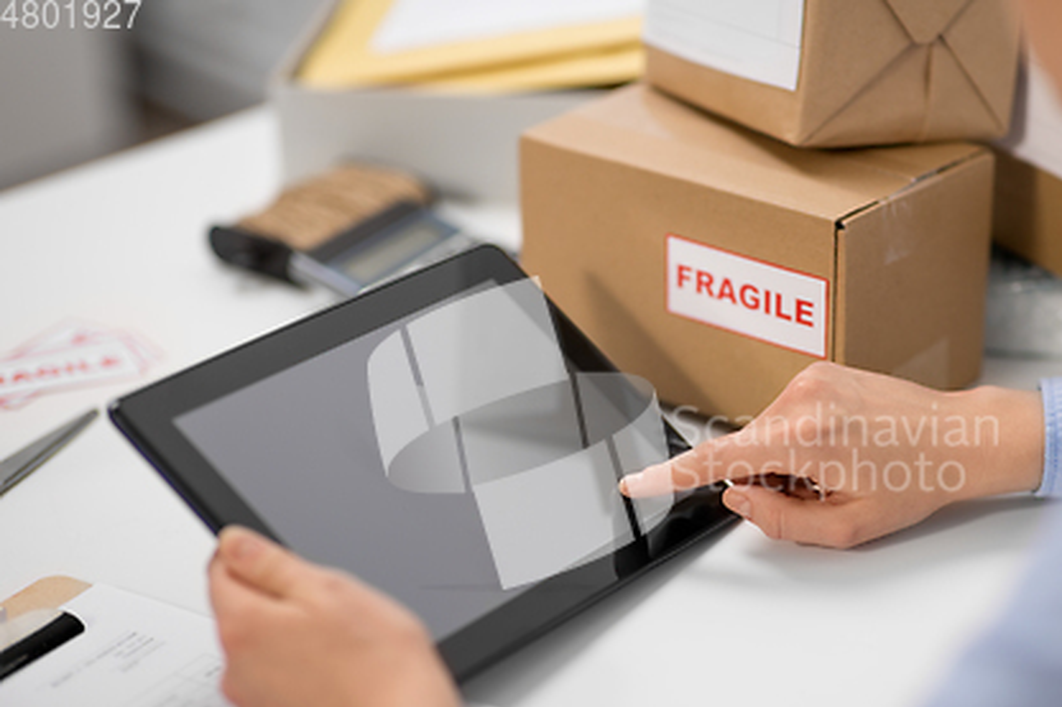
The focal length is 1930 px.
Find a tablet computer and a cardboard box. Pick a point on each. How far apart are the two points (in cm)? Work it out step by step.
Tablet computer: pixel (432, 455), depth ≈ 85.5 cm
Cardboard box: pixel (756, 248), depth ≈ 92.3 cm
Offset across the image ≈ 17.7 cm
Depth offset = 92.3 − 85.5 = 6.8 cm
Distance = √(offset across the image² + depth offset²) = √(17.7² + 6.8²) = 19.0 cm
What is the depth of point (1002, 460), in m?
0.886
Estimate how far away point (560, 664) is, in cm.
81.5
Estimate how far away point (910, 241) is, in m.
0.927
